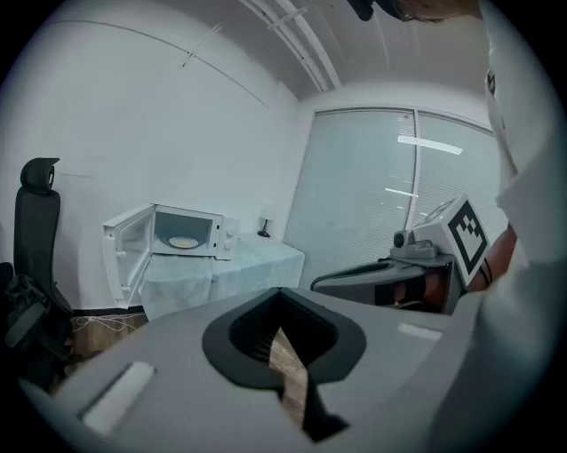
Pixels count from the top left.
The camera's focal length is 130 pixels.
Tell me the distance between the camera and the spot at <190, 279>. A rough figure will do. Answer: 19 inches
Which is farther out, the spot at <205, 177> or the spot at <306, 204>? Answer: The spot at <306, 204>
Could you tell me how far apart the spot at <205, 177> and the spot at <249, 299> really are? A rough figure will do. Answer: 45 inches
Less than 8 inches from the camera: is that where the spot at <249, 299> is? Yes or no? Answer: Yes
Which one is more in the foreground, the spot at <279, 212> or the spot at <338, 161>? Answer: The spot at <338, 161>
